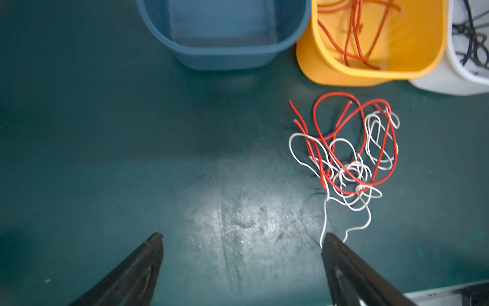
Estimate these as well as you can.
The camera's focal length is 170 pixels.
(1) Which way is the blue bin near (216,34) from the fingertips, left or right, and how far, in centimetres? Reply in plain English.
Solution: With respect to the gripper tips, the lateral displacement of the blue bin near (216,34) is 3.3 centimetres left.
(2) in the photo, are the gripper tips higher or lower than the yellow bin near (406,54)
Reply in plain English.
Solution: The gripper tips are lower in the photo.
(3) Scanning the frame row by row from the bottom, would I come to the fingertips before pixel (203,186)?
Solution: Yep.
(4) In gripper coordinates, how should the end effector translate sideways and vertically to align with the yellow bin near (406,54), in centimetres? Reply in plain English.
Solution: The sideways and vertical offset from the gripper's axis to the yellow bin near (406,54) is 21.5 centimetres right and 9.0 centimetres up.
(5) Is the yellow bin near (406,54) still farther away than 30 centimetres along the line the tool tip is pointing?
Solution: nope
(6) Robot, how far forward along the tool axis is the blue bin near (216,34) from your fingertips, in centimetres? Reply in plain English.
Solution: The along-axis distance from the fingertips to the blue bin near (216,34) works out to 19.5 centimetres.
